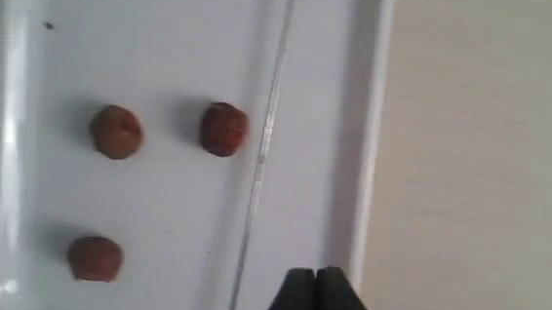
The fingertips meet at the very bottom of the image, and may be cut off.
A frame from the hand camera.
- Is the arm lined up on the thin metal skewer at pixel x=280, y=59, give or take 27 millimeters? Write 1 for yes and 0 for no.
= 0
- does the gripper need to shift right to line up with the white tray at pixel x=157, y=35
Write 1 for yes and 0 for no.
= 0
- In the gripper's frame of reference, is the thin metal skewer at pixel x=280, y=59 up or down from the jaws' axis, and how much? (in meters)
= up: 0.040
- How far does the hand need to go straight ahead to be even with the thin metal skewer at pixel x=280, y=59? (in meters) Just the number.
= 0.153
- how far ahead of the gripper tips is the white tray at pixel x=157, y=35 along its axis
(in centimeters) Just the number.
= 15.9
